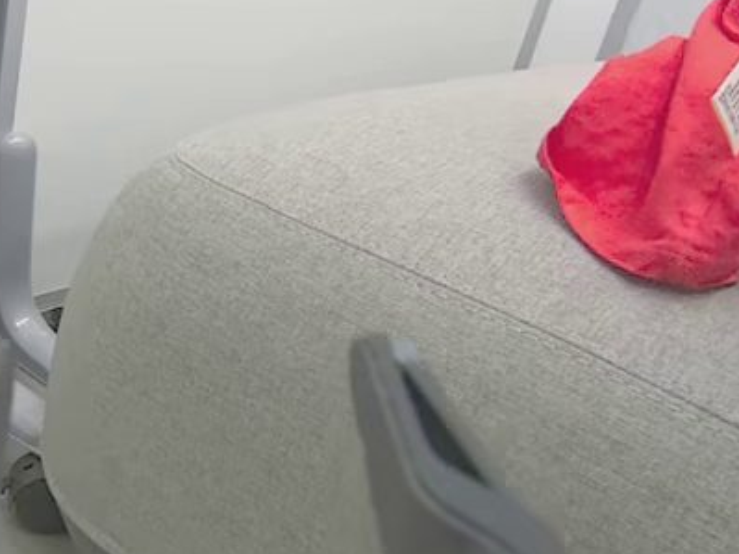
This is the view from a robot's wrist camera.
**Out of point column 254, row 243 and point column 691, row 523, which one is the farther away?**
Point column 254, row 243

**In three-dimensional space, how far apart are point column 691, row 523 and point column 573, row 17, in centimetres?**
126 cm

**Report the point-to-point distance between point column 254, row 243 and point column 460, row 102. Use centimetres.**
20 cm

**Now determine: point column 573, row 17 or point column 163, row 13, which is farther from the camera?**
Point column 573, row 17

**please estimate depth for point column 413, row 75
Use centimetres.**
123 cm

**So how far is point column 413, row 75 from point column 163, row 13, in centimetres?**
52 cm

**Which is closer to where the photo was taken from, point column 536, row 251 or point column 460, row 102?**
Point column 536, row 251

